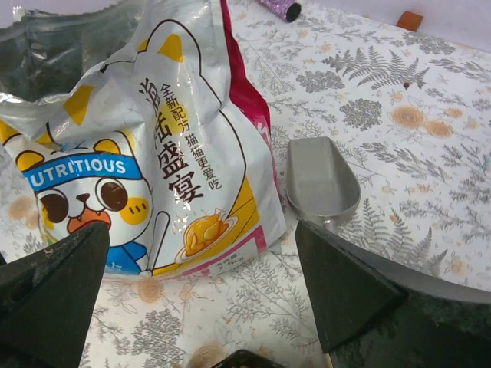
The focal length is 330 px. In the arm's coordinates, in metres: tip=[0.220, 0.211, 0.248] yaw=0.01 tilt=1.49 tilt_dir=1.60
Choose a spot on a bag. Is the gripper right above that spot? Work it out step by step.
Bag: at (133, 124)
Where the gripper would land: (251, 336)
Gap right in the picture ≈ -0.046 m
Gap up in the picture ≈ 0.081 m
Picture right, in the arm's axes = (cos(yaw), sin(yaw)) = (cos(0.01), sin(0.01)) = (1.000, 0.010)
Picture up, in the arm's axes = (-sin(yaw), cos(yaw)) = (-0.010, 1.000)
Move = gap right × picture right + gap up × picture up = -0.046 × (1.000, 0.010) + 0.081 × (-0.010, 1.000) = (-0.047, 0.081) m
Target = tip + move = (0.220, 0.211) + (-0.047, 0.081) = (0.173, 0.292) m
Distance to move = √((-0.047)² + 0.081²) = 0.094 m
Lined up (within 0.02 m)? 0.094 ≥ 0.02, so no
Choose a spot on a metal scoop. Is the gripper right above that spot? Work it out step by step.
Metal scoop: at (323, 188)
Where the gripper would land: (251, 336)
Gap right in the picture ≈ 0.104 m
Gap up in the picture ≈ 0.168 m
Picture right, in the arm's axes = (cos(yaw), sin(yaw)) = (cos(0.01), sin(0.01)) = (1.000, 0.010)
Picture up, in the arm's axes = (-sin(yaw), cos(yaw)) = (-0.010, 1.000)
Move = gap right × picture right + gap up × picture up = 0.104 × (1.000, 0.010) + 0.168 × (-0.010, 1.000) = (0.102, 0.169) m
Target = tip + move = (0.220, 0.211) + (0.102, 0.169) = (0.322, 0.380) m
Distance to move = √(0.102² + 0.169²) = 0.197 m
Lined up (within 0.02 m)? 0.197 ≥ 0.02, so no
